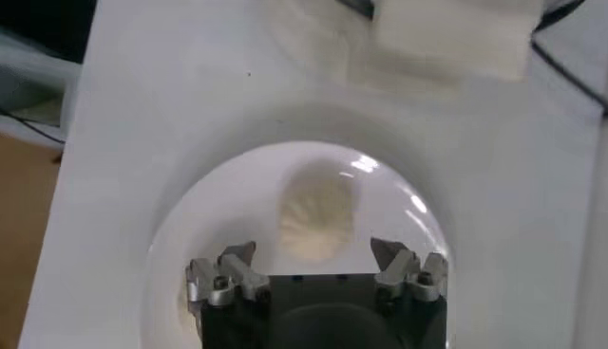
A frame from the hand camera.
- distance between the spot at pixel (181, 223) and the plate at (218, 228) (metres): 0.04
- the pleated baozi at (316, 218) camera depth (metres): 0.30
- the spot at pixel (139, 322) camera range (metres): 0.29
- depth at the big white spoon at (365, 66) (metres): Not in the image.
